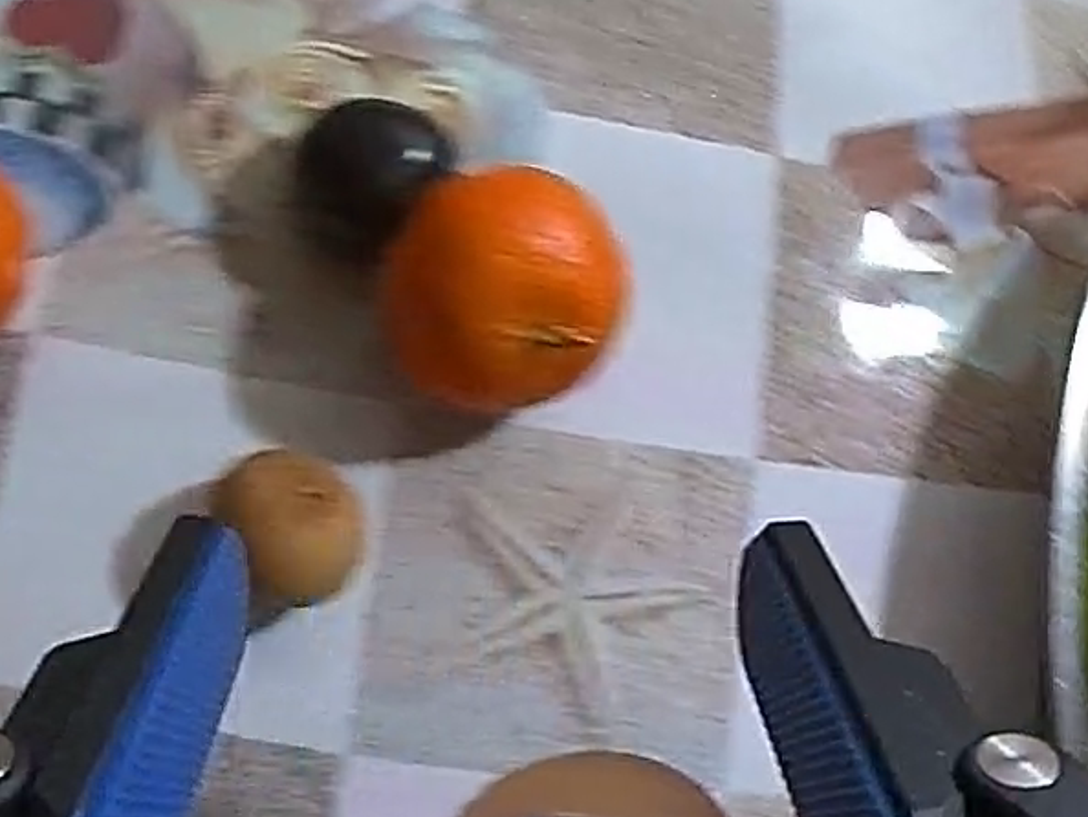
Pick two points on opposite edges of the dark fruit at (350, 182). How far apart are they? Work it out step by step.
Actual span ≈ 2.6 cm
Edge pixels: (312, 226), (414, 109)
Apparent span = sqrt((414 - 312)^2 + (226 - 109)^2) = 155 px
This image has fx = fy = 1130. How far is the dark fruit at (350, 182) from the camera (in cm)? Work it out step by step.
Distance from the camera = focal length * actual span / apparent span = 1130 * 2.6 / 155 = 19.0 cm
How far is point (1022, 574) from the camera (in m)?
0.200
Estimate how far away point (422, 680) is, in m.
0.179
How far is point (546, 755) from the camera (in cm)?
17.7
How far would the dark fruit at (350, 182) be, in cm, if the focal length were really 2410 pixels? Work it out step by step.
Distance from the camera = focal length * actual span / apparent span = 2410 * 2.6 / 155 = 40.4 cm
